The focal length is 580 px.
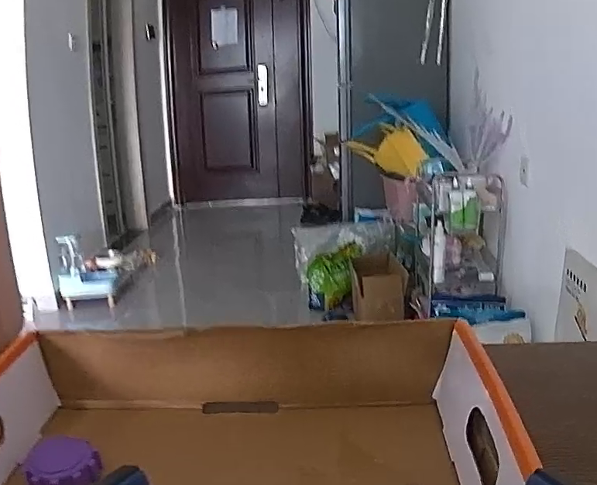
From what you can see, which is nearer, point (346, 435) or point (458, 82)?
point (346, 435)

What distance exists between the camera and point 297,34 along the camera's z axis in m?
4.401

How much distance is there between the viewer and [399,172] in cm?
255.7

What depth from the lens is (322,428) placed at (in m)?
0.389

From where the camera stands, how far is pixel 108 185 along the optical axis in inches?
140.47

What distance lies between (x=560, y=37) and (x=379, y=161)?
1284 mm

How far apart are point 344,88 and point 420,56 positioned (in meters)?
0.419

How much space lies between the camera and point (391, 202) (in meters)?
2.668

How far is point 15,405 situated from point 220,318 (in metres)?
2.241

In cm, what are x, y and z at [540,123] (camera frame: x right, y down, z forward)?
(68.6, -36.4, 154.7)

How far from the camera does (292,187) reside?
4.733 metres

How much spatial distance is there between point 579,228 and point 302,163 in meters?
3.501

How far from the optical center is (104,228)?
11.408 ft

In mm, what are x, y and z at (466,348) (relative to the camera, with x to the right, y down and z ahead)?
(109, 67, 361)

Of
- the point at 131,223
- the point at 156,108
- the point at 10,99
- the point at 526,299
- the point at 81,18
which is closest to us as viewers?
the point at 526,299

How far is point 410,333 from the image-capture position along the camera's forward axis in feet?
1.301

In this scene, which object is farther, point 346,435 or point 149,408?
point 149,408

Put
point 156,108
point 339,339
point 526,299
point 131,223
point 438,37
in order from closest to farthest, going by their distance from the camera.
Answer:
point 339,339
point 526,299
point 438,37
point 131,223
point 156,108

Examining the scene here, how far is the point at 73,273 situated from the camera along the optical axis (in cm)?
277.5

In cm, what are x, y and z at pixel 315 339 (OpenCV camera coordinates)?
(1.2, 6.8, 40.2)

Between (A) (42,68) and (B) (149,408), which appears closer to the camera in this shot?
(B) (149,408)

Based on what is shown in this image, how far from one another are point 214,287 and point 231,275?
186 mm

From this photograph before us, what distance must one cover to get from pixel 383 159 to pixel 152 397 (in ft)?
7.592
